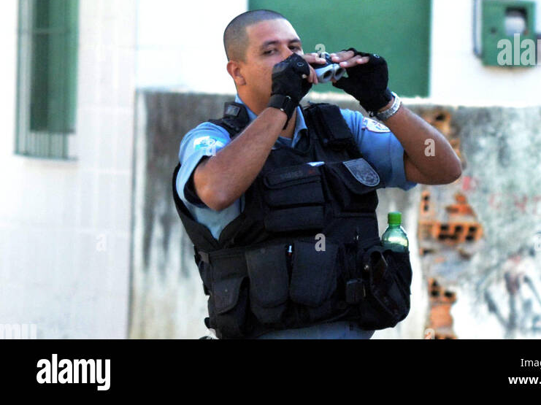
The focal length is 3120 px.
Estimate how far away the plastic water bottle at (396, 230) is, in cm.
943.0
